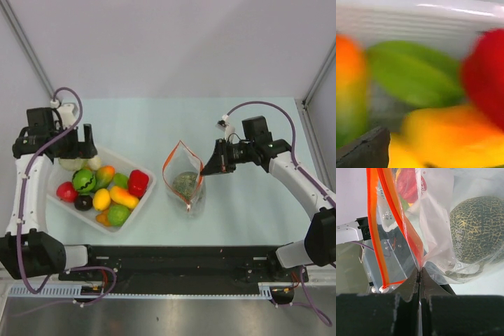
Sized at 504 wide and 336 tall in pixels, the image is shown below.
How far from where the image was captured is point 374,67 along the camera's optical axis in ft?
0.983

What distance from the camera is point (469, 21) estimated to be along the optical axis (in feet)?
0.815

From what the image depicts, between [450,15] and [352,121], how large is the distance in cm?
12.1

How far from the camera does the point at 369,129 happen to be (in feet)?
0.996

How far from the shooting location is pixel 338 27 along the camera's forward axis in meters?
0.279

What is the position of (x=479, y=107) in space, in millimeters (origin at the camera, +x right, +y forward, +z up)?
(49, 265, -19)

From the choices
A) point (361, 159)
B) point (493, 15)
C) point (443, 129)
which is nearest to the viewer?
point (361, 159)

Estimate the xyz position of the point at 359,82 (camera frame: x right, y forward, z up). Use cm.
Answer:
(-4.9, 28.2, 0.1)

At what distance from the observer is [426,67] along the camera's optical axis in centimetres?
28.9

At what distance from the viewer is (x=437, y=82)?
11.47 inches

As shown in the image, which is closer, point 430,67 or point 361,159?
point 361,159

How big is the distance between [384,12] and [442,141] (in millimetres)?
114

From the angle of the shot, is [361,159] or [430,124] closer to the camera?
[361,159]

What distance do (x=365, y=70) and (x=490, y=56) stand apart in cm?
11.2

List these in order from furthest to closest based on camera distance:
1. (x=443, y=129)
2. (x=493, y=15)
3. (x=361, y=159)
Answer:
(x=443, y=129) > (x=493, y=15) > (x=361, y=159)

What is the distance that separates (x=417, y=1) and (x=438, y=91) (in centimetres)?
9.0

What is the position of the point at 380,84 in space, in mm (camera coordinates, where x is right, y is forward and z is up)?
(-35, 306, 0)

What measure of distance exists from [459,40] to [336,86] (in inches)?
4.40

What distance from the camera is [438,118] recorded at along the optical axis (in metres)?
0.283

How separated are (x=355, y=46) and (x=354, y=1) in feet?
0.195

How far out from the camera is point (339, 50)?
278 millimetres

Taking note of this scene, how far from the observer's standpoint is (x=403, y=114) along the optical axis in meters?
0.325
